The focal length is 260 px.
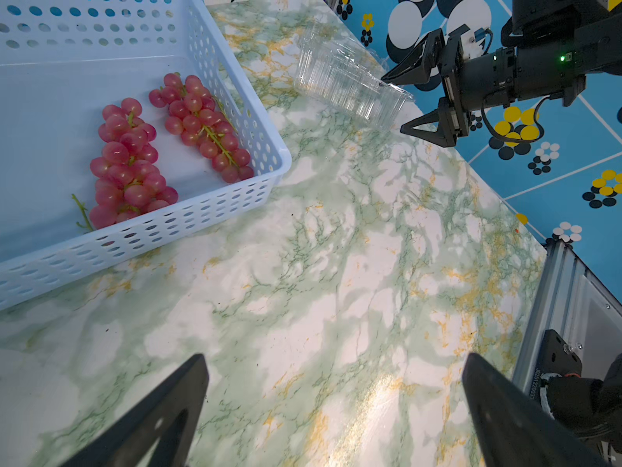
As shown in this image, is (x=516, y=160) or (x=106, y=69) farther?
(x=516, y=160)

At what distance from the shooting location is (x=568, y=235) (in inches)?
19.89

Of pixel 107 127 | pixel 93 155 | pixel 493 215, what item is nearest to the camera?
pixel 107 127

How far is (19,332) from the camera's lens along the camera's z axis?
0.736 ft

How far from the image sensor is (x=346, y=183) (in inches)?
15.15

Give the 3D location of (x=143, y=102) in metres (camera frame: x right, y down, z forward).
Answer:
(-0.199, -0.147, 0.322)

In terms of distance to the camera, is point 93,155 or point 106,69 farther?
point 106,69

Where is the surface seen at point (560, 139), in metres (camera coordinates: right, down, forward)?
(0.458, -0.160, 0.436)

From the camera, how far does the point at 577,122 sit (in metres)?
0.41

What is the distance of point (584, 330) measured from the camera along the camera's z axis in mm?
438

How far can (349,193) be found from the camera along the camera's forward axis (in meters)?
0.38

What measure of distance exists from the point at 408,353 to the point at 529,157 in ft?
1.48

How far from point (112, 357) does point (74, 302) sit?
0.06 metres

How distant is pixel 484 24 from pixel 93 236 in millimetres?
628

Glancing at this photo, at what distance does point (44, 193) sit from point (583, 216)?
0.81 m

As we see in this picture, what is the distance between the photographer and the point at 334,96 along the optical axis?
44.0 cm

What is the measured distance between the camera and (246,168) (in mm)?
321
